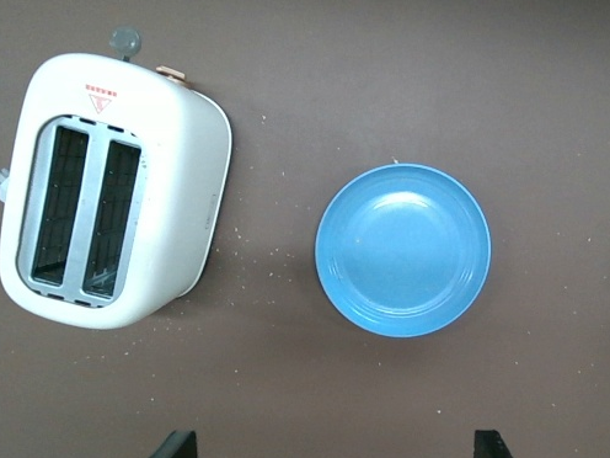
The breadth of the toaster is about 0.183 m.
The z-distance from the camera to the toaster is 0.388 m.
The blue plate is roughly 0.197 m across.
